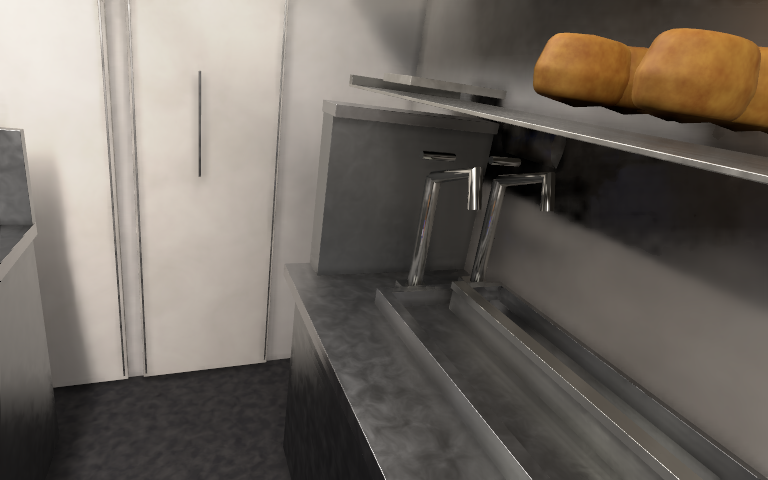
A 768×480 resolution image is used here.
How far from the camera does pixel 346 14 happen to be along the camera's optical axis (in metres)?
2.065

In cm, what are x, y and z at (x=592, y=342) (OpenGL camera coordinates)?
(61.7, -30.3, -131.7)

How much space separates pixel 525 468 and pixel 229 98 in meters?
1.814

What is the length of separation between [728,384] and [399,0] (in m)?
1.986

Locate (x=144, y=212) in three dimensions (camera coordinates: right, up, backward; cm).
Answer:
(-108.1, 12.4, -200.8)

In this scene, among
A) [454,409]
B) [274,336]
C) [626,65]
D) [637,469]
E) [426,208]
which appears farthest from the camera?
[274,336]

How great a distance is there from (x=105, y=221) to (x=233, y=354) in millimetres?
950

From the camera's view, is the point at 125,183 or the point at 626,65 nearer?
the point at 626,65

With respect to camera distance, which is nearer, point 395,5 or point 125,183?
point 125,183

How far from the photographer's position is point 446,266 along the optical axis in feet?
6.166

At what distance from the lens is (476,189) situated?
123.7cm

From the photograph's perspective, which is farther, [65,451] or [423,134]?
[65,451]

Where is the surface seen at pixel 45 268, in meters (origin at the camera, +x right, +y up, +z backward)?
(-1.474, -0.124, -1.937)

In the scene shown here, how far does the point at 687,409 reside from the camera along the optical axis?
1069 mm

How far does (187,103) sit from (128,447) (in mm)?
1499

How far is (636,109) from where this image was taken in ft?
2.873

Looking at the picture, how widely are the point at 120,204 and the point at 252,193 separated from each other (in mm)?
571

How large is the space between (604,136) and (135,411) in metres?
2.272

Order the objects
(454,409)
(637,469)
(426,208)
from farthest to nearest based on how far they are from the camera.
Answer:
1. (426,208)
2. (454,409)
3. (637,469)

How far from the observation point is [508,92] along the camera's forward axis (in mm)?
1647

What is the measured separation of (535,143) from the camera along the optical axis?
1.462 meters

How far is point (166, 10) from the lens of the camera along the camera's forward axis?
1765 mm

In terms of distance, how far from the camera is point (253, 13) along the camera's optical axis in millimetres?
1884
